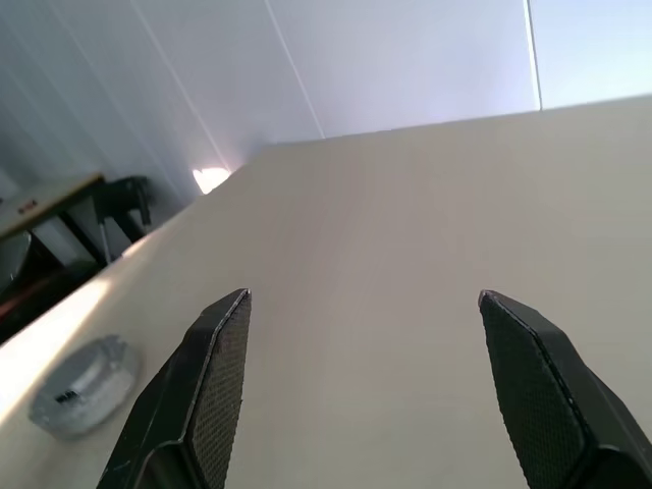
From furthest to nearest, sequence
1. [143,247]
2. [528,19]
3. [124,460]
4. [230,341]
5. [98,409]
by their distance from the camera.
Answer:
1. [143,247]
2. [528,19]
3. [98,409]
4. [230,341]
5. [124,460]

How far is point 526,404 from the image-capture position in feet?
0.26

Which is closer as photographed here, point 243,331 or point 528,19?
point 243,331

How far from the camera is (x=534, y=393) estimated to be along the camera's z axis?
0.248ft

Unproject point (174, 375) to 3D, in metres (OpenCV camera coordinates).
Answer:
(-0.026, 0.023, 0.071)

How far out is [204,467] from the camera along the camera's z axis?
0.217ft

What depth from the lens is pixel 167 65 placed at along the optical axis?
0.88m

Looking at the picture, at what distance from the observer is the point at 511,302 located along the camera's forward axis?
93mm

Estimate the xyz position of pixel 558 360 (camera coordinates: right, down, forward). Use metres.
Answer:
(0.043, 0.021, 0.072)

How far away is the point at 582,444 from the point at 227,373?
64mm

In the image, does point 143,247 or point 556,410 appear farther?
point 143,247

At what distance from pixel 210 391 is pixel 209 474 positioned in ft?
0.04

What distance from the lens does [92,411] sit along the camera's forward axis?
336 millimetres

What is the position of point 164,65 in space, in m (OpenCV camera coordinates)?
(-0.348, -0.397, 0.885)

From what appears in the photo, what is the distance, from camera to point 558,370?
0.07 m

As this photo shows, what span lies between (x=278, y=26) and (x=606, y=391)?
75.4 cm

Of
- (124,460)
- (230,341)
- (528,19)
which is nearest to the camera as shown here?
(124,460)

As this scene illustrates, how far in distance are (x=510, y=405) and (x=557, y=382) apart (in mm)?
19

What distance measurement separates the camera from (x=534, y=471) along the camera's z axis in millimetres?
74

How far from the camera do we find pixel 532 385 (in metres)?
0.08

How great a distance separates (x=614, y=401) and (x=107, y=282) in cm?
69.5

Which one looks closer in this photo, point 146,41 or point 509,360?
point 509,360
